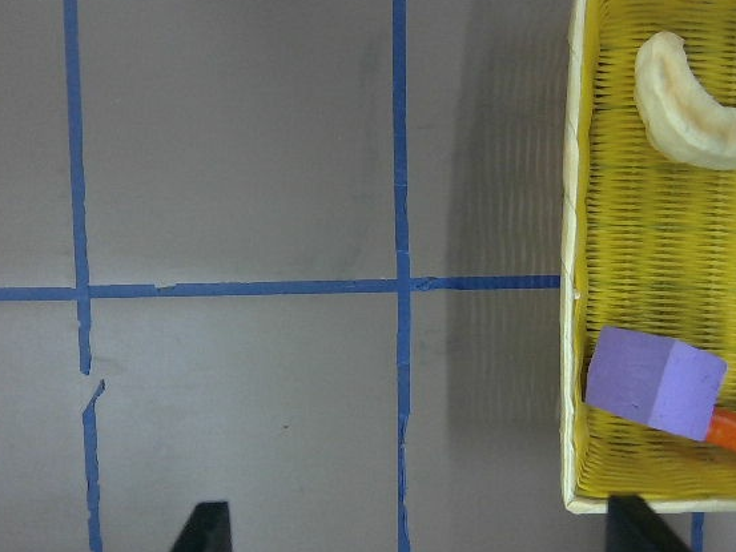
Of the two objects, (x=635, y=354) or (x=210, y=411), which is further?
(x=210, y=411)

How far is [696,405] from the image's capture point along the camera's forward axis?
40.4 centimetres

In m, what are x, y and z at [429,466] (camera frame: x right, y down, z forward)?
(0.048, 0.150, 0.485)

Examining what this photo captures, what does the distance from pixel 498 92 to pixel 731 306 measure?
0.24m

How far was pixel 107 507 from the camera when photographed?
19.00 inches

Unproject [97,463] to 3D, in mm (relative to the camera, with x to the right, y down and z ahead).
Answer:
(-212, 147, 480)

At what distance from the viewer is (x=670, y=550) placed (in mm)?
117

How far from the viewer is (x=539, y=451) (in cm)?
48.6

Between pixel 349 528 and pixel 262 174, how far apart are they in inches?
11.24

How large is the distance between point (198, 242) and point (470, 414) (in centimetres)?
24.8

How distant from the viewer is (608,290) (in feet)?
1.54

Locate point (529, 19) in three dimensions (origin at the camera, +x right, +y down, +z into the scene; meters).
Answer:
(0.120, -0.191, 0.463)

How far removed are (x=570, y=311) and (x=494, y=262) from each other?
87 mm

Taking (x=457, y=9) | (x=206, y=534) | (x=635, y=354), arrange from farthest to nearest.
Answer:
(x=457, y=9)
(x=635, y=354)
(x=206, y=534)

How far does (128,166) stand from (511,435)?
35.9 centimetres

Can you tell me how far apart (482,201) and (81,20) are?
32.5 centimetres

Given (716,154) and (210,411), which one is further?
(210,411)

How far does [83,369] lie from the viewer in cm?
47.4

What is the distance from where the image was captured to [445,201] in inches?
18.54

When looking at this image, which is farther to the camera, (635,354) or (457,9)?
(457,9)

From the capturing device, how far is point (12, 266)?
46.8 centimetres

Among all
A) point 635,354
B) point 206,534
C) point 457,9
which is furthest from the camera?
point 457,9

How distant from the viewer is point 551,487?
48.8 centimetres
